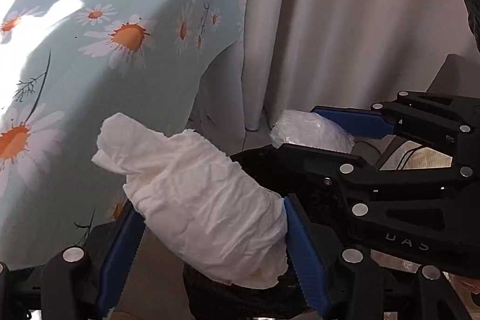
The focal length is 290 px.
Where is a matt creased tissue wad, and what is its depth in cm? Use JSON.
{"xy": [200, 204], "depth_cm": 9.3}
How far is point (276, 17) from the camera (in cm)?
72.5
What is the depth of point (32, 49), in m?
0.176
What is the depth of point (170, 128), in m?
0.299
